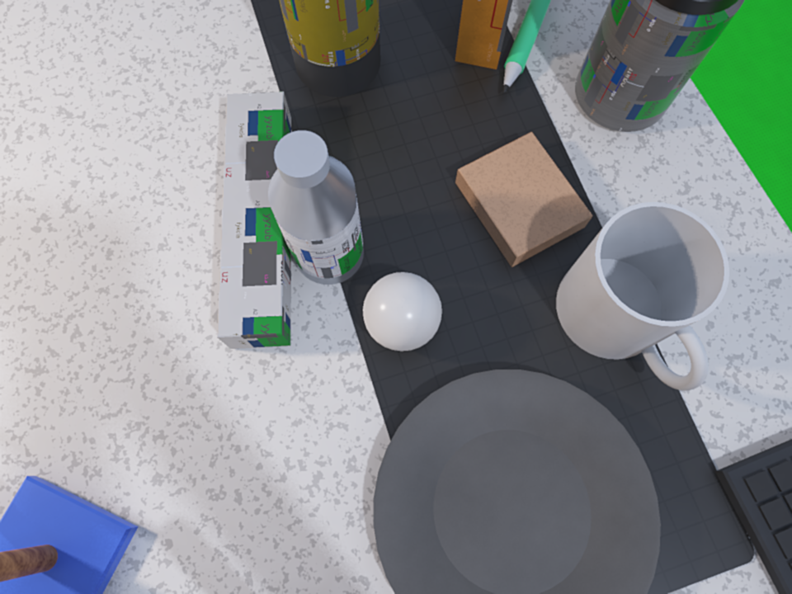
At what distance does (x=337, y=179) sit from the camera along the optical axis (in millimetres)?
363

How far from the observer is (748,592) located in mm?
406

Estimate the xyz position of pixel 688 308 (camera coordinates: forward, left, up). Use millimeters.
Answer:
(411, -200, -8)

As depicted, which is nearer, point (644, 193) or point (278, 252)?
point (278, 252)

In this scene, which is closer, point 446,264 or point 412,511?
point 412,511

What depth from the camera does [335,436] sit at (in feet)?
1.44

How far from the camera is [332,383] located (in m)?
0.45

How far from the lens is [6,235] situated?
48.7 cm

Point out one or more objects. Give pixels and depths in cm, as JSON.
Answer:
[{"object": "plate", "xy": [515, 493], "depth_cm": 42.1}, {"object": "ball", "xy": [402, 311], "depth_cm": 40.7}]

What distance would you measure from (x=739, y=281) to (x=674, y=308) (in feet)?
0.26

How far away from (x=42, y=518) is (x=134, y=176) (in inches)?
10.60

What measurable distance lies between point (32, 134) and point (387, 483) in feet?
1.37

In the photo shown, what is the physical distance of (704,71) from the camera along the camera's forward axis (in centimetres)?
150.7

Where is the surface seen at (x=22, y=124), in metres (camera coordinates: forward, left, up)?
(0.518, 0.321, 0.148)

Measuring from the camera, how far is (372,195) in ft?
1.62

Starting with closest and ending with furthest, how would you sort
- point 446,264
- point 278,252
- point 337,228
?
point 337,228 → point 278,252 → point 446,264

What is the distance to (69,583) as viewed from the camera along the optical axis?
0.40 metres

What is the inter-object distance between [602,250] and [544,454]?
0.516 ft
